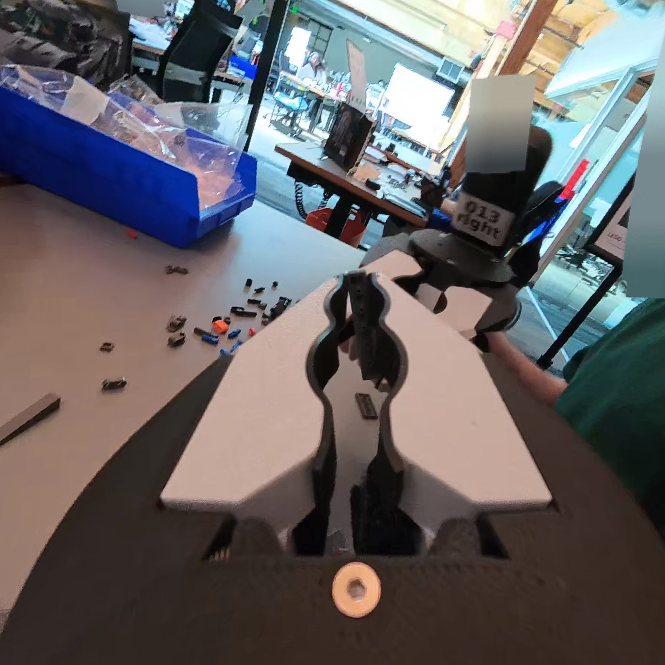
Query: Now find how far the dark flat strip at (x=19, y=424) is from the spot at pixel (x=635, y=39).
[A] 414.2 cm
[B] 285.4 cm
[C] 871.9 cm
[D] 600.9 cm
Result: D
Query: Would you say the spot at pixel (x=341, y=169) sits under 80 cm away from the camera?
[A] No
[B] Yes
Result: A
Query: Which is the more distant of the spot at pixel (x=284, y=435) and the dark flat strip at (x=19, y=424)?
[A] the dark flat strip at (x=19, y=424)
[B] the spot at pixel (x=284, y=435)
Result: A
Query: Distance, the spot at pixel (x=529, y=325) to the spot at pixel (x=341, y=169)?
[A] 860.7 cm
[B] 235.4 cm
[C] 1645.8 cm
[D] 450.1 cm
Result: B
